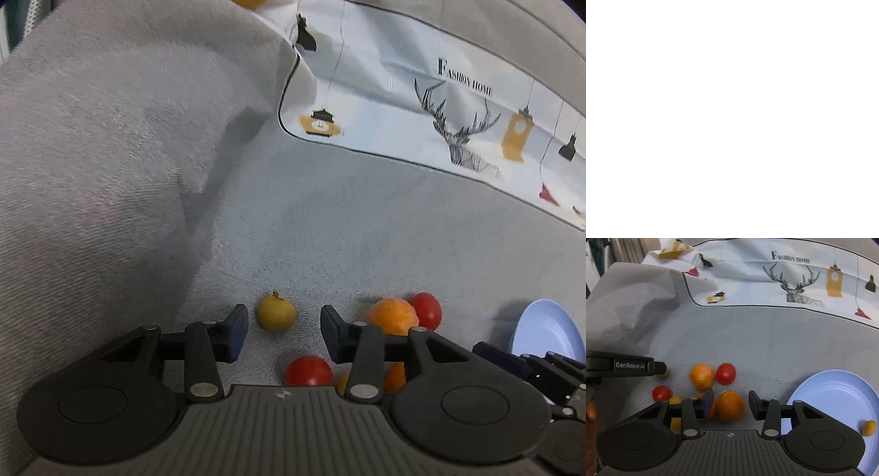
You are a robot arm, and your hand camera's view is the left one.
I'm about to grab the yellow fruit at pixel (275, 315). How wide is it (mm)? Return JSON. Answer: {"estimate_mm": 30}
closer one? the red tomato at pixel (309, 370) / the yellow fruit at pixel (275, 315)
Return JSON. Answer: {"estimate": "red tomato"}
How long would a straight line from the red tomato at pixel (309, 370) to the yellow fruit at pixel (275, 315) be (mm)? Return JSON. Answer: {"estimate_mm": 46}
